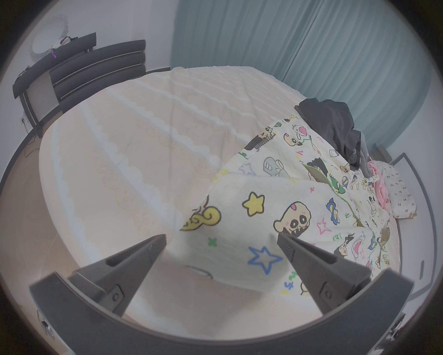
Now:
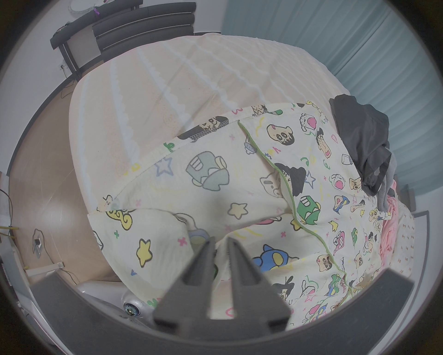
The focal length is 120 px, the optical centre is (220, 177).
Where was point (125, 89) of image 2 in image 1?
[117, 136]
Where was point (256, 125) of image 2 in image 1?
[273, 151]
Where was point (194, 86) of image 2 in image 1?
[200, 123]
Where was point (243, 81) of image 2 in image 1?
[236, 111]
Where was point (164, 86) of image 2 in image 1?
[167, 127]
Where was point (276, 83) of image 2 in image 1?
[258, 106]
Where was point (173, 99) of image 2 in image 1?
[188, 141]
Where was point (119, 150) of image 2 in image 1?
[151, 220]
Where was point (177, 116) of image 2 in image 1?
[204, 160]
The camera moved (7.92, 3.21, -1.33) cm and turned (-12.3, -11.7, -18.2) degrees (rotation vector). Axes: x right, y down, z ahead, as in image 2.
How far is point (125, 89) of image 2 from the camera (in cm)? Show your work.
In image 1: (117, 136)
Lens distortion: too large to triangulate
Estimated depth ~ 14.3 cm
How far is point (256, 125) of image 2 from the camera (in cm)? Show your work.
In image 1: (273, 151)
Lens distortion: small
Corrected for the turn = (273, 151) rotated by (12.3, 11.7, 18.2) degrees = (322, 144)
Parallax in x = 322 - 256 = 66 px
Pixels from centre = 322 - 220 = 102 px
Depth = (focal length * move right - pixels from centre * move ahead) / parallax = (120 * 7.92 - 102 * (-1.33)) / 66 = (950.4 - (-135.66)) / 66 = 1086.06 / 66 = 16.5 cm
